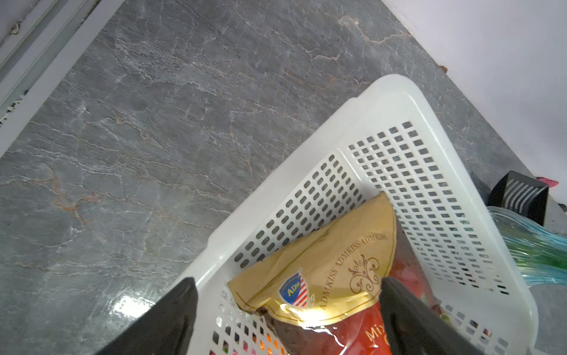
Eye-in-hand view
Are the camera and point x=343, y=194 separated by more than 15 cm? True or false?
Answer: True.
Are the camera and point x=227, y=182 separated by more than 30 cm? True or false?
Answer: False.
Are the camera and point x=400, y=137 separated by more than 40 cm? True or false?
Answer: False.
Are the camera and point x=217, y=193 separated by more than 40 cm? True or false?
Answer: False.
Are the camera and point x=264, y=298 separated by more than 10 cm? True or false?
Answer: True.
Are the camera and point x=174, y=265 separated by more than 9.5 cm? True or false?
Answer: True.
